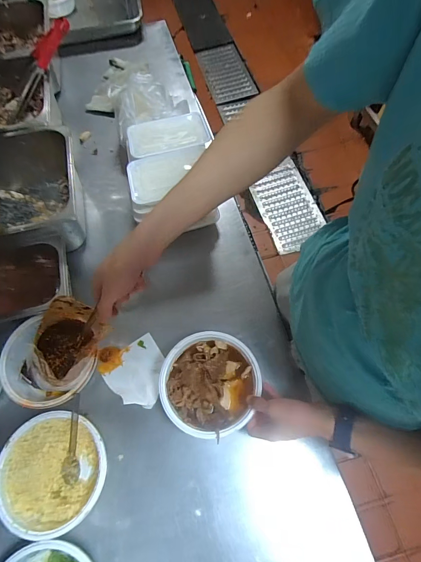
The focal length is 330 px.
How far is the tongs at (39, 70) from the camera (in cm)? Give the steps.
Opposite edges: (66, 18), (11, 121)
True size ≈ 28.6 cm
Apparent size = √((66 - 11)² + (121 - 18)²) = 117 px
Depth = focal length · true size / apparent size = 330 · 28.6 / 117 = 80.7 cm
